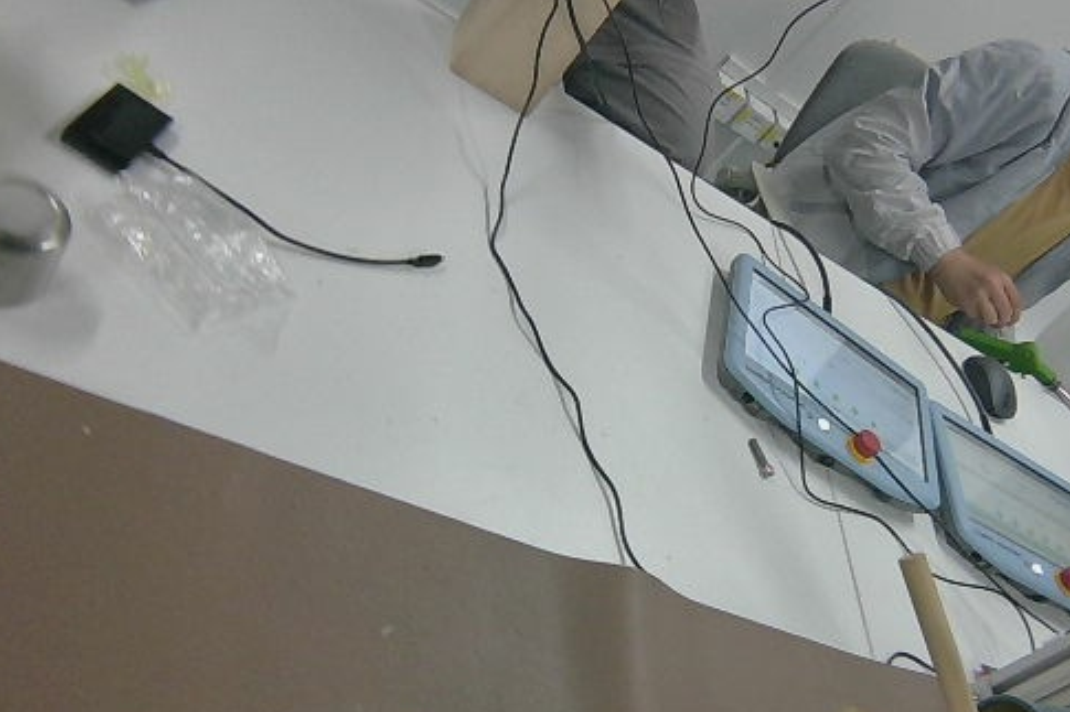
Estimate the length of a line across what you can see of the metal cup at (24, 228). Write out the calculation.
True span ≈ 7.1 cm
Endpoints: (24, 177), (24, 300)
Span in the image = 300 - 177 = 123 px
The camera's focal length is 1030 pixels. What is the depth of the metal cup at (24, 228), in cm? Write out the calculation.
Distance = focal length × true span / span in the image = 1030 × 7.1 / 123 = 59.5 cm
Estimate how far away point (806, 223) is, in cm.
170.1
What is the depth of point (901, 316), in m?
1.43
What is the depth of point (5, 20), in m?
0.72
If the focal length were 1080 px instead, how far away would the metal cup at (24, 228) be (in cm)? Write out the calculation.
Distance = focal length × true span / span in the image = 1080 × 7.1 / 123 = 62.3 cm
